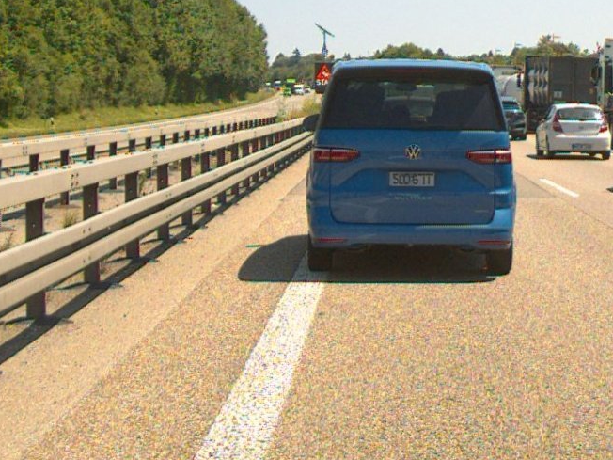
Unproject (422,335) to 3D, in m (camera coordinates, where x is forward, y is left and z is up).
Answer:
(10.19, -0.78, -0.67)

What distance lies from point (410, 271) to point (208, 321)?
344 cm

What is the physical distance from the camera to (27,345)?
388 inches

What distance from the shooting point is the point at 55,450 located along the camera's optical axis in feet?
22.7

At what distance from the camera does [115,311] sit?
448 inches

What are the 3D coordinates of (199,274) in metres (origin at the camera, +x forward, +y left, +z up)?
(13.74, 0.95, -0.37)

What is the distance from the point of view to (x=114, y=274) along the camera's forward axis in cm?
1357

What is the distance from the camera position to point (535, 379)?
28.0 ft

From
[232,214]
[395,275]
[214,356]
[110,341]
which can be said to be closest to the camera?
[214,356]

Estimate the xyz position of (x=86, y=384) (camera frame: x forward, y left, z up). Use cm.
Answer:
(860, 120, -80)

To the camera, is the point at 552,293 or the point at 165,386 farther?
the point at 552,293

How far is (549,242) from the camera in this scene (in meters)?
16.9

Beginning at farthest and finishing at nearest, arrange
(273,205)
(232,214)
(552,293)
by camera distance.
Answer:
(273,205), (232,214), (552,293)

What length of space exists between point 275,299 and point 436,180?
1913 mm

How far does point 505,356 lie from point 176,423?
8.71ft

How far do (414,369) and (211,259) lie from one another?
6349 mm

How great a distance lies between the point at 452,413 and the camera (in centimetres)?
763

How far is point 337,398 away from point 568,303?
4.13m

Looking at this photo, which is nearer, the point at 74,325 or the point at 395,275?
the point at 74,325

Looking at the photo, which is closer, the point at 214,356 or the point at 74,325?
the point at 214,356

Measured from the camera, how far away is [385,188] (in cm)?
1294

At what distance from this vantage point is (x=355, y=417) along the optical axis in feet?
24.7

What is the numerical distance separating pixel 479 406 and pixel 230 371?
5.53 feet
